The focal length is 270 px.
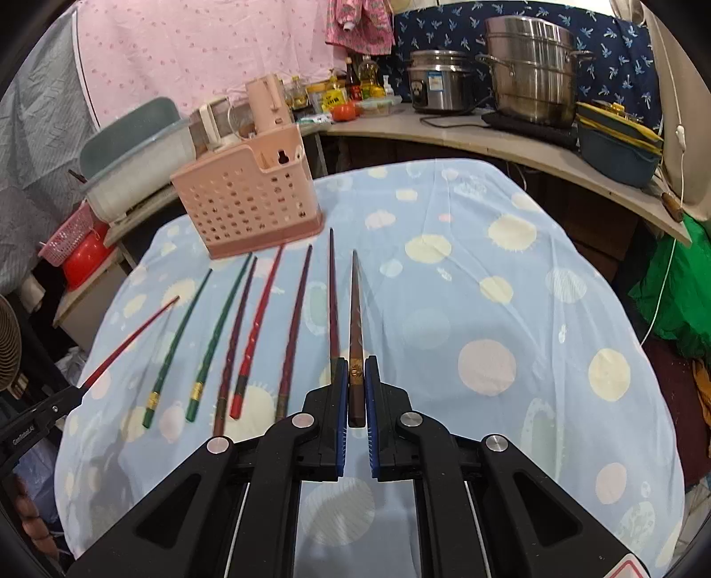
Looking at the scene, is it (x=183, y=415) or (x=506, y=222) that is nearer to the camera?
(x=183, y=415)

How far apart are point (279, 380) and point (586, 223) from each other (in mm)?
725

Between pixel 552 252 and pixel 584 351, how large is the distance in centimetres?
12.6

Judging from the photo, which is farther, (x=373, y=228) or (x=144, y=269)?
(x=144, y=269)

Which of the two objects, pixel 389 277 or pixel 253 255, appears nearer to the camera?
pixel 389 277

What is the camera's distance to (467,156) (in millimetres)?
558

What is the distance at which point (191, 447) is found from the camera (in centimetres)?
17.8

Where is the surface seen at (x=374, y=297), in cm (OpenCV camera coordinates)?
(1.6, -0.2, 26.2)

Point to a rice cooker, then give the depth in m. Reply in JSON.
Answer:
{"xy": [438, 82], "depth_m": 0.700}

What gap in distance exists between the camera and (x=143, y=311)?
12.82 inches

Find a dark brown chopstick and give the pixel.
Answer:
[355,320]

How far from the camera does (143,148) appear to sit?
520 mm

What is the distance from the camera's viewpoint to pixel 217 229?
0.349 metres

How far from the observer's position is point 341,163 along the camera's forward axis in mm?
1015

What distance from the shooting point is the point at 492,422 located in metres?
0.158

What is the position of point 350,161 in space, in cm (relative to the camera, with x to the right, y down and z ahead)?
(-2.8, -55.3, 101.1)

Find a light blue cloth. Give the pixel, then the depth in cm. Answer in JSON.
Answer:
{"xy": [489, 289], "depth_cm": 23.8}

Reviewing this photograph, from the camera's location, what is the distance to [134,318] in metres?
0.319

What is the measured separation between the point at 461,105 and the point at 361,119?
386 mm

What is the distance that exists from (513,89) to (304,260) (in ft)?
2.341
